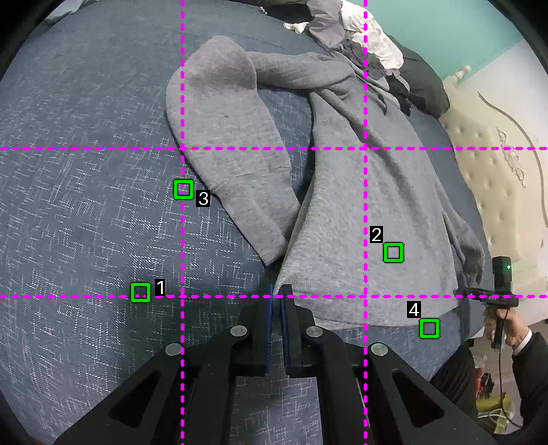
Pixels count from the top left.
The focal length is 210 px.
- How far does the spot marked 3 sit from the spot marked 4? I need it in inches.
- 16.0 in
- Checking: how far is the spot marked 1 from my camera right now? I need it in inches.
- 4.5 in
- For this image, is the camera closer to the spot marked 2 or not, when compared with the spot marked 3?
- No
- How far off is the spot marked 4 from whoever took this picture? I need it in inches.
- 10.4 in
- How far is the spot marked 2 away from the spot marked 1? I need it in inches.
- 10.9 in
